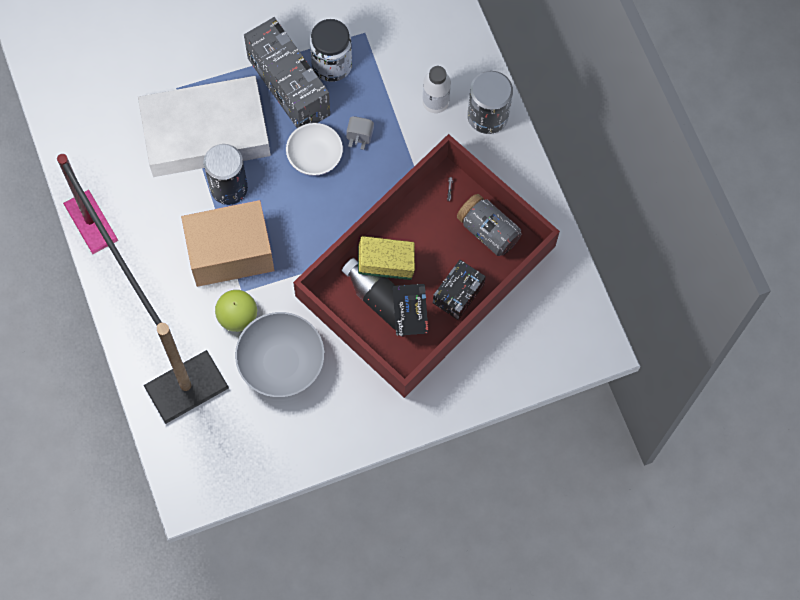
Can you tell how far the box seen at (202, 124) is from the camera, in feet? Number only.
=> 9.4
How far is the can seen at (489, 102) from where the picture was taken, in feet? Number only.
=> 9.3
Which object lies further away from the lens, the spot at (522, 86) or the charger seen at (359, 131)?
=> spot at (522, 86)
